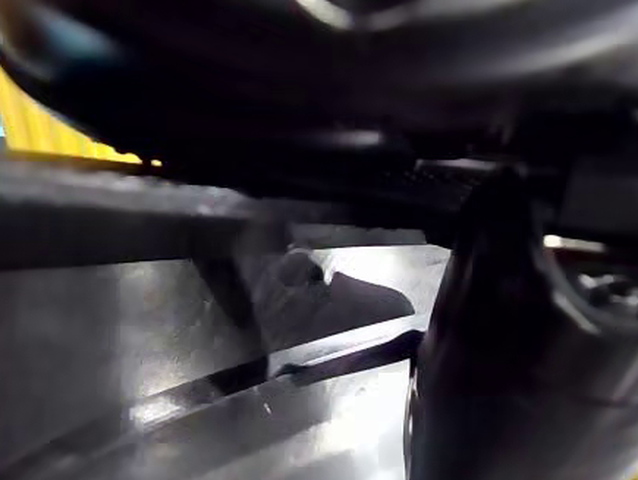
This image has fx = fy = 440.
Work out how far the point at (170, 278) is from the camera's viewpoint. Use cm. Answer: Around 7.6 centimeters.
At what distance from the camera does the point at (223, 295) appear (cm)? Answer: Around 8.3 centimeters.
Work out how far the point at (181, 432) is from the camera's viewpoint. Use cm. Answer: Around 8.8 centimeters.
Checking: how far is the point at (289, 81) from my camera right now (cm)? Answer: Around 5.1 centimeters.
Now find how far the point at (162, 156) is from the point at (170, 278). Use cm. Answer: Around 2.1 centimeters.
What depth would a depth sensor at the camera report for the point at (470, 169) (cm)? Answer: Around 6.4 centimeters.
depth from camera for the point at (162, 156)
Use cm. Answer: Around 6.7 centimeters.
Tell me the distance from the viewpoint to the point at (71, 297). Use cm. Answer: Around 7.1 centimeters.
